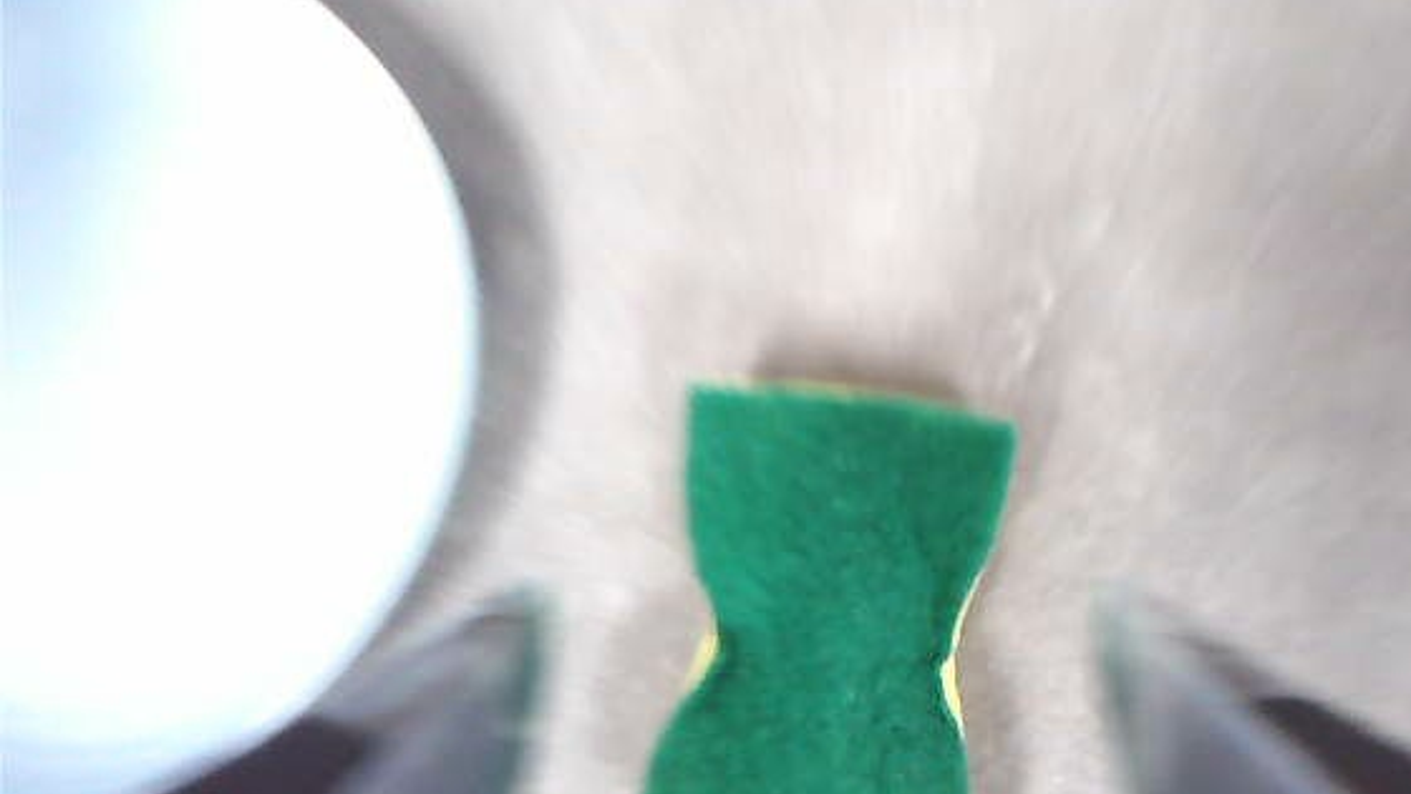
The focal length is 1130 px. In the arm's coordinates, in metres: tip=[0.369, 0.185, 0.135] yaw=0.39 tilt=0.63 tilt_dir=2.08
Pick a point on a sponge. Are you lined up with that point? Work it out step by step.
Sponge: at (810, 775)
Spot straight below the gripper: (860, 636)
Error right in the image ≈ -0.009 m
Error up in the image ≈ -0.025 m
Image right, in the arm's axes = (cos(yaw), sin(yaw)) = (cos(0.39), sin(0.39)) = (0.925, 0.380)
Image up, in the arm's axes = (-sin(yaw), cos(yaw)) = (-0.380, 0.925)
Move = error right × image right + error up × image up = -0.009 × (0.925, 0.380) + (-0.025) × (-0.380, 0.925) = (0.001, -0.027) m
Goal = tip + move = (0.369, 0.185) + (0.001, -0.027) = (0.370, 0.158) m
Distance to move = √(0.001² + (-0.027)²) = 0.027 m
Lined up (within 0.02 m)? 0.027 ≥ 0.02, so no
